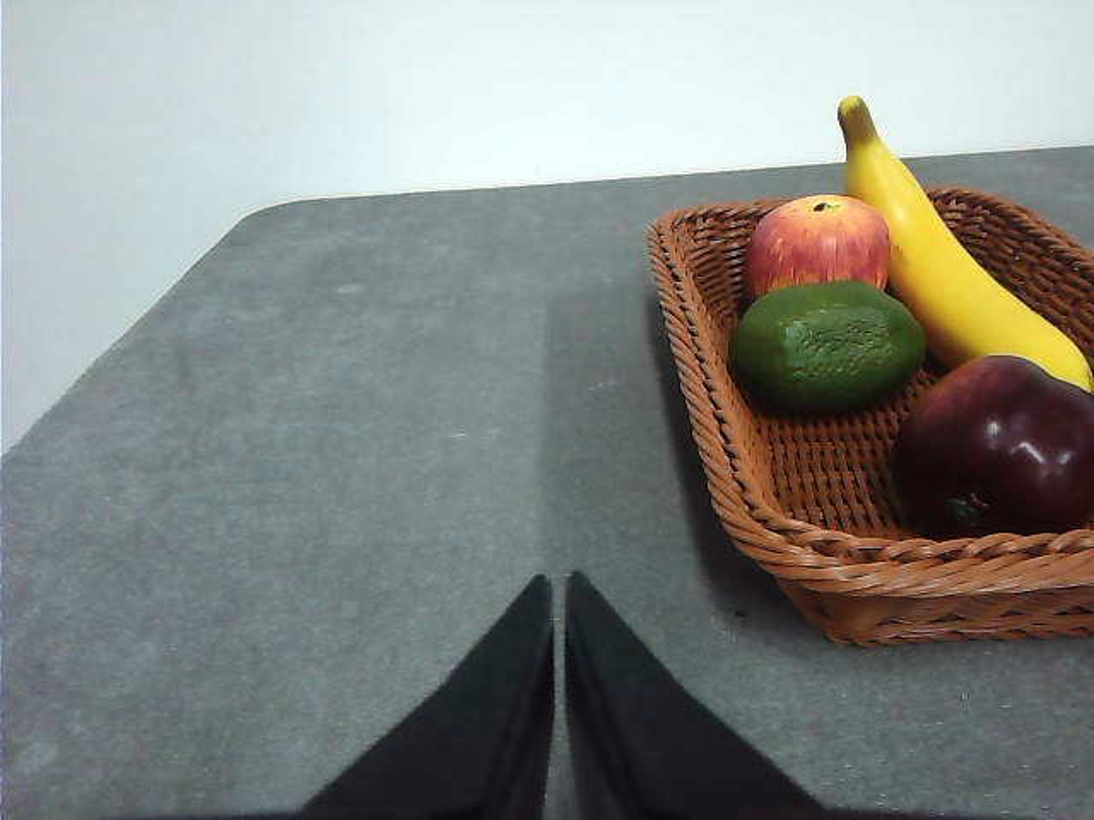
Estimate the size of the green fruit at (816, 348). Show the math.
True size ~ 8.0 cm
Opposite edges: (730, 356), (924, 339)
Size in the image = sqrt((924 - 730)**2 + (356 - 339)**2) = 195 px
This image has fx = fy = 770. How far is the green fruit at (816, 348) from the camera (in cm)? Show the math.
Depth = focal length * true size / size in the image = 770 * 8.0 / 195 = 31.6 cm
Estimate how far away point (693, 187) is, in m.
0.676
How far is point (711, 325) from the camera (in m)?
0.409
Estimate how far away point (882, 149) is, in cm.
39.7
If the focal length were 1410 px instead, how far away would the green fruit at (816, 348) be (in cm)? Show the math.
Depth = focal length * true size / size in the image = 1410 * 8.0 / 195 = 57.8 cm
